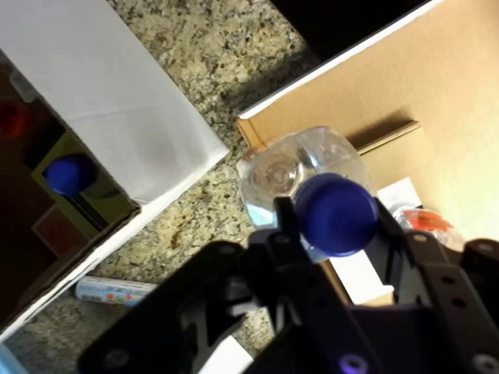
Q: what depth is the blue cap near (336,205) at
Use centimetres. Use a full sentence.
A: In this image, the depth of the blue cap near (336,205) is roughly 14.4 centimetres.
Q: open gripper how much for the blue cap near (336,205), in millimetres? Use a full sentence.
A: Width-wise, the blue cap near (336,205) comes in at 34 millimetres.
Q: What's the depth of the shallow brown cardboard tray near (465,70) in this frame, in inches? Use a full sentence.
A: Relative to the camera, the shallow brown cardboard tray near (465,70) sits at a depth of 16.6 inches.
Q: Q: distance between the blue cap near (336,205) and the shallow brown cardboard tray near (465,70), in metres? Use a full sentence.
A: The blue cap near (336,205) and the shallow brown cardboard tray near (465,70) sit about 0.367 metres from each other.
